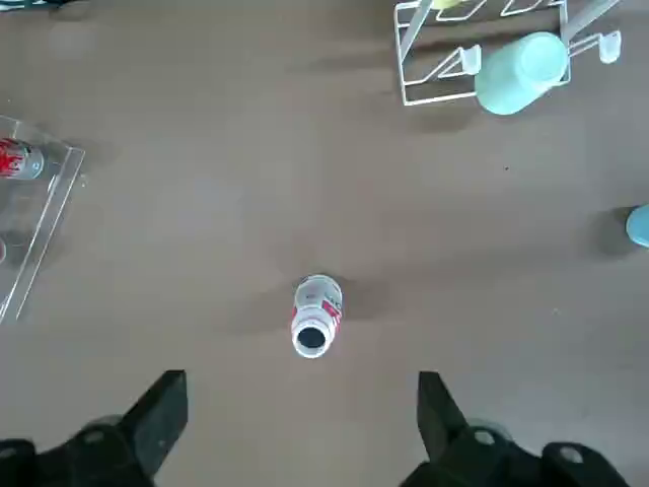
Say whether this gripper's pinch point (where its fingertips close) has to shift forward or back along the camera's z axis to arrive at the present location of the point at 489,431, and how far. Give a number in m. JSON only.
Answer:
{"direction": "back", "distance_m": 0.058}

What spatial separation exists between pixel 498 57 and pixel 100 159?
54.4 cm

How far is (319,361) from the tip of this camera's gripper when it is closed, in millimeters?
464

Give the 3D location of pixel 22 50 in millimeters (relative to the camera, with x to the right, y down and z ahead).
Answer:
(-432, -283, 557)

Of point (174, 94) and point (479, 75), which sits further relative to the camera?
point (174, 94)

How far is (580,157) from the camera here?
1.842 ft

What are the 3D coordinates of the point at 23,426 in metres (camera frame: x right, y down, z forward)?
(-0.483, 0.283, 0.623)

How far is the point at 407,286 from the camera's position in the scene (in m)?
0.588

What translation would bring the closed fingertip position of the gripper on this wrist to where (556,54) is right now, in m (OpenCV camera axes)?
(0.238, -0.245, 0.233)

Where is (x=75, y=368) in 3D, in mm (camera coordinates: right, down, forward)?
(-393, 188, 611)

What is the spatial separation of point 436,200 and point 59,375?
2.103 feet

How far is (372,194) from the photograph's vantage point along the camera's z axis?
573 millimetres

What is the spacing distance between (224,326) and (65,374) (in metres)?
0.267

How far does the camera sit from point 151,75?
0.558m

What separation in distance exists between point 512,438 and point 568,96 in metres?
0.520

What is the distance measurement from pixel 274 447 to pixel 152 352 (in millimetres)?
243

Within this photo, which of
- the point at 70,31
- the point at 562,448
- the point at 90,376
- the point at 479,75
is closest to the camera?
the point at 562,448

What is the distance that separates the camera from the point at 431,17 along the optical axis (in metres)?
0.540

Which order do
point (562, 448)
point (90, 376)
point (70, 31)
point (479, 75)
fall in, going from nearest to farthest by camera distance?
point (562, 448)
point (479, 75)
point (70, 31)
point (90, 376)

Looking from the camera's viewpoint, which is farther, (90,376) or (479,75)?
(90,376)

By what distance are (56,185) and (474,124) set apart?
0.615 metres

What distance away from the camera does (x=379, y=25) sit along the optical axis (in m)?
0.545

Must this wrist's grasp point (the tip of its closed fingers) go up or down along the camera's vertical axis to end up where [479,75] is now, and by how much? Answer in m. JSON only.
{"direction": "up", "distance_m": 0.257}

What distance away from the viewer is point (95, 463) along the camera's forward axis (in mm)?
84

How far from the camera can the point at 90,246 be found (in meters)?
0.588

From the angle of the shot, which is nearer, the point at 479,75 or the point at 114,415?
the point at 479,75

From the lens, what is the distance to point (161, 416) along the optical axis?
11.9 cm
